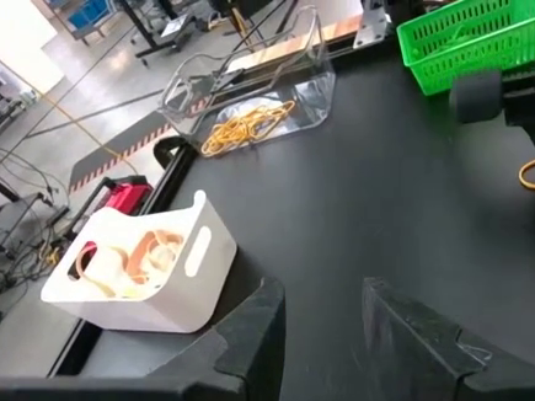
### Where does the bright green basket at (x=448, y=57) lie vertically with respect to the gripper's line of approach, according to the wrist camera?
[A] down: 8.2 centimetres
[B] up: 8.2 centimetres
B

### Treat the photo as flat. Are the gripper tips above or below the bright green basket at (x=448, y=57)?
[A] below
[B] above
A

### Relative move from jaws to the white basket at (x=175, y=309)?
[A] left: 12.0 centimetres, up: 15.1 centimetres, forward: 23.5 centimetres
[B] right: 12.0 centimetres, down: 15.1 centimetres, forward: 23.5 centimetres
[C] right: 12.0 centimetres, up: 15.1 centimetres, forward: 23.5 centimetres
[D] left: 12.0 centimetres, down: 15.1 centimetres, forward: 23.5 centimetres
D

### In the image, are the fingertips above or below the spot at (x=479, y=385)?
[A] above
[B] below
A

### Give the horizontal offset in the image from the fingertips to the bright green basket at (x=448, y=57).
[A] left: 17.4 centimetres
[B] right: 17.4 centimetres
B

